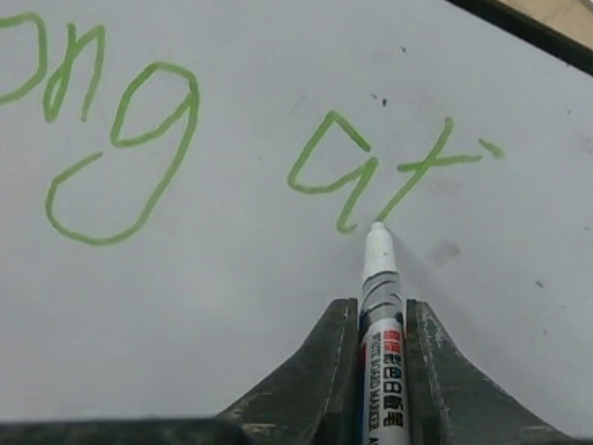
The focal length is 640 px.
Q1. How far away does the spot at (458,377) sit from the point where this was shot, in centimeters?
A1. 9.4 cm.

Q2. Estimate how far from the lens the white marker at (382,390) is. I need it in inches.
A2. 4.2 in.

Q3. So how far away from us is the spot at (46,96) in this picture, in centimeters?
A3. 18.4 cm.

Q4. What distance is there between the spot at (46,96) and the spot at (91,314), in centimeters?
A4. 6.7 cm.

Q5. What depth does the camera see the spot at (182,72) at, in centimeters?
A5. 17.1 cm.

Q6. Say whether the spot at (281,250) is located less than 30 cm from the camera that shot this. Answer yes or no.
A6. Yes.

